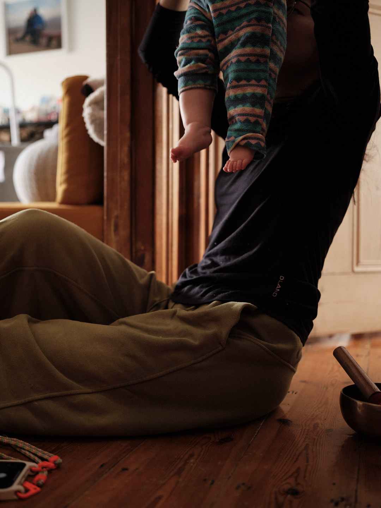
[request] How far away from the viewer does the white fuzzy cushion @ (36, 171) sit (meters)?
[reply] 2.6
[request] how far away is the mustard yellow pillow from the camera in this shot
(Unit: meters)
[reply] 2.5
